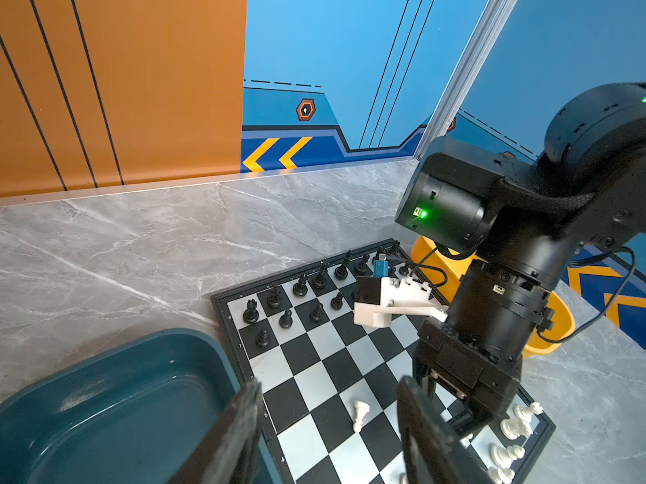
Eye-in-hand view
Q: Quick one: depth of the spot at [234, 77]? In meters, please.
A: Roughly 0.453 meters
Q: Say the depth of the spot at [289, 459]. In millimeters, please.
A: Roughly 246 millimeters
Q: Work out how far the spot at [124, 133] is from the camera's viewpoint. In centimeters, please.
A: Roughly 42.5 centimeters
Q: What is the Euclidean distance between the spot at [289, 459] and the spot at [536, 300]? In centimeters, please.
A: Roughly 23.7 centimeters
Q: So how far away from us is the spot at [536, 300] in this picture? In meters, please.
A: Roughly 0.185 meters
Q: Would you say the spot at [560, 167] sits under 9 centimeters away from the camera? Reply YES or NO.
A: NO
